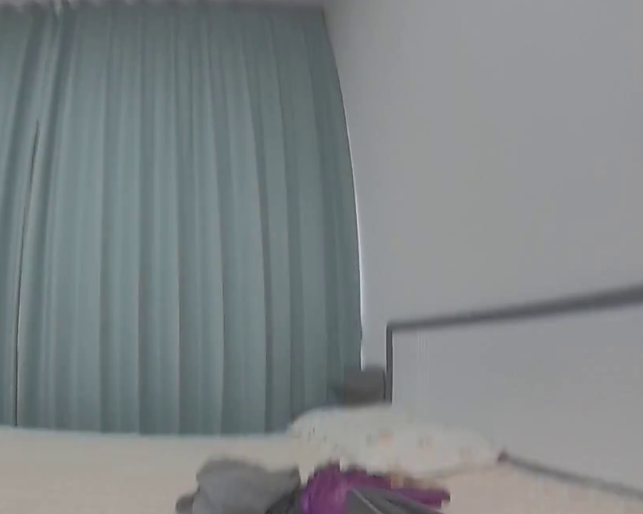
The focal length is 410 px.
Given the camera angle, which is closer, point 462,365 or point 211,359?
point 462,365

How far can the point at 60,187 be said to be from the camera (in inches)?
67.97

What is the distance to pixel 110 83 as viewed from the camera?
77.18 inches

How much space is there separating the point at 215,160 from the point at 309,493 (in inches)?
66.57

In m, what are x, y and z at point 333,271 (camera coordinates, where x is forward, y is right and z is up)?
(2.152, 0.061, -0.071)

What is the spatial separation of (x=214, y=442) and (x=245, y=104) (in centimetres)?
171.2

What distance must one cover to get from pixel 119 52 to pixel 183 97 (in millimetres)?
486

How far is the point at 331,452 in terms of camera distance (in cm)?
126.4

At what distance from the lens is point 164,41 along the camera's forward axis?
2.144 m

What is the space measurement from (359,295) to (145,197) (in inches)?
46.32

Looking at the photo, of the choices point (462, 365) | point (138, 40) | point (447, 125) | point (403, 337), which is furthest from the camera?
point (138, 40)

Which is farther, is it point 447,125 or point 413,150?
point 413,150

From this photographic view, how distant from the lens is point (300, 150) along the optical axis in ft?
7.380

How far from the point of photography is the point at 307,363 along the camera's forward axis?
2008 millimetres

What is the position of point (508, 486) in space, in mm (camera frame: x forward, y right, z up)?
(916, 473, -504)

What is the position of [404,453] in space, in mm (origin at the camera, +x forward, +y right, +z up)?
(1063, 242, -497)

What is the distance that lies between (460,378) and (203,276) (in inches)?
46.06

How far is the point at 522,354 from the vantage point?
1.162 meters

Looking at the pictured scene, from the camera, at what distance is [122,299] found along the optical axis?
1.725 meters

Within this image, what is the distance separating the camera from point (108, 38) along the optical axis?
6.662 ft

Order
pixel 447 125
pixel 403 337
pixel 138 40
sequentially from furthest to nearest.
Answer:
pixel 138 40 → pixel 403 337 → pixel 447 125

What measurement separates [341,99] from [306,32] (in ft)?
1.693

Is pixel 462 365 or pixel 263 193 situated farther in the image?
pixel 263 193
